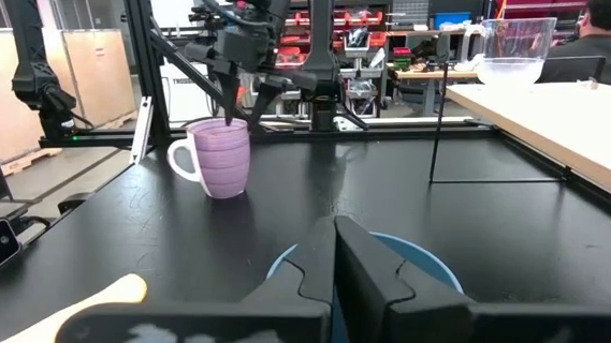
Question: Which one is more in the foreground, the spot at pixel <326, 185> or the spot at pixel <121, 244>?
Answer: the spot at pixel <121, 244>

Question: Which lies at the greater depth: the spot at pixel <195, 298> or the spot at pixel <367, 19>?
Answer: the spot at pixel <367, 19>

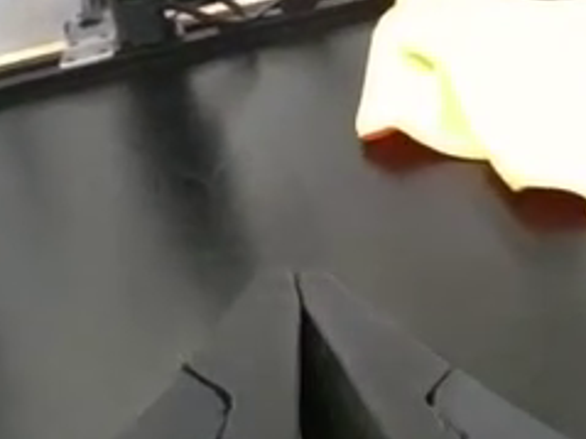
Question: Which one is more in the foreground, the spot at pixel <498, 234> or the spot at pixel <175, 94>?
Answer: the spot at pixel <498, 234>

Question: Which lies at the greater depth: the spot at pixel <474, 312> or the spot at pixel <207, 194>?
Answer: the spot at pixel <207, 194>

